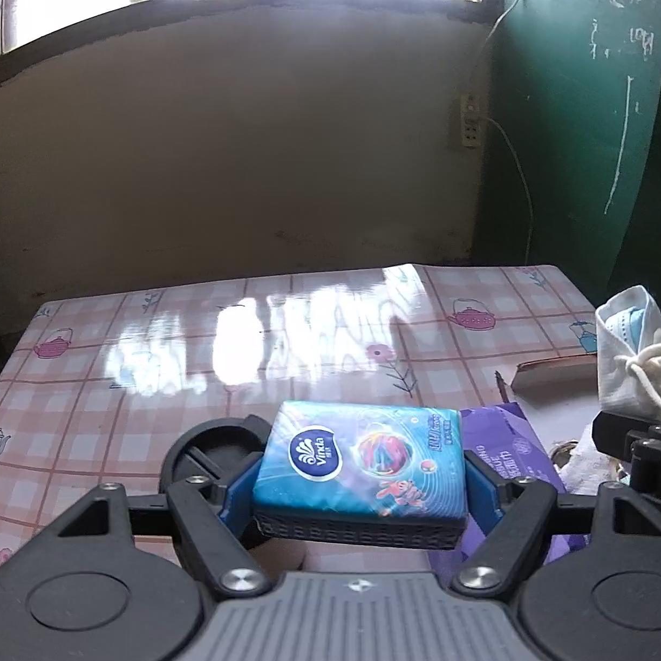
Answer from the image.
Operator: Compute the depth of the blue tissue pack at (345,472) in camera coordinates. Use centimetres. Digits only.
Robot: 12.4
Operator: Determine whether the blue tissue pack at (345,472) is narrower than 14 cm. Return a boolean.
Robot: true
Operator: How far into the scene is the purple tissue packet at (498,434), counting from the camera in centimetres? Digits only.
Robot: 25.5
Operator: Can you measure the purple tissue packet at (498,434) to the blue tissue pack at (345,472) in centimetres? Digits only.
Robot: 16.1
